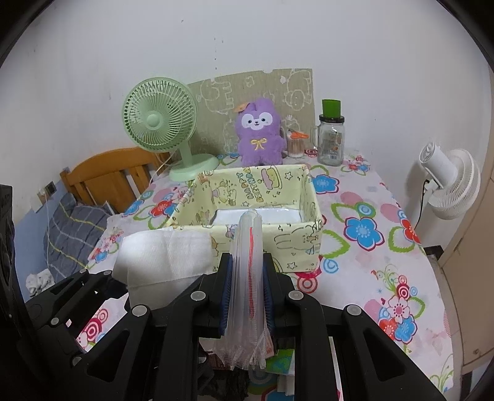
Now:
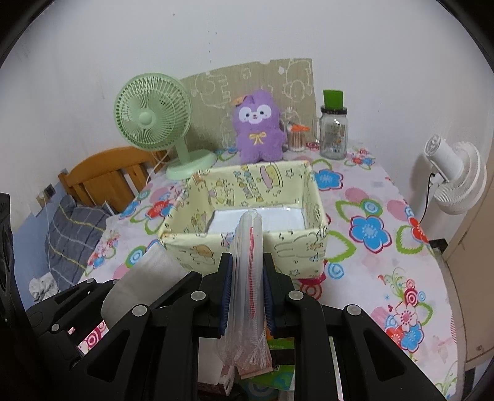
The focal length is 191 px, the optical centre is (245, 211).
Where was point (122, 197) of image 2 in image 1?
[124, 197]
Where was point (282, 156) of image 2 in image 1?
[281, 162]
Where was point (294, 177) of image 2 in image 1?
[292, 179]
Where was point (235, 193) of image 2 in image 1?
[237, 194]
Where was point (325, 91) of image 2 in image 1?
[323, 100]
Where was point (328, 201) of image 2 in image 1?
[324, 203]
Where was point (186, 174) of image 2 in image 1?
[188, 177]
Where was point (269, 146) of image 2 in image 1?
[270, 152]
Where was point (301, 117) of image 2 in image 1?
[301, 124]
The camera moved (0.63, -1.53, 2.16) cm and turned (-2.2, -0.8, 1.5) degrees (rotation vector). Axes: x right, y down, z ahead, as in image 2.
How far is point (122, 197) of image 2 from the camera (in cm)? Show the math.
Same point in image 1: (124, 197)
Lens distortion: too large to triangulate
Depth by eye ≈ 85.9 cm
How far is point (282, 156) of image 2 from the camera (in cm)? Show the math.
Same point in image 1: (281, 162)
Lens distortion: small
Corrected for the turn = (281, 162) rotated by (2.2, 0.8, -1.5) degrees = (283, 153)
Parallax in y = 153 − 156 = -3 px, too small to triangulate
Depth by eye ≈ 50.7 cm
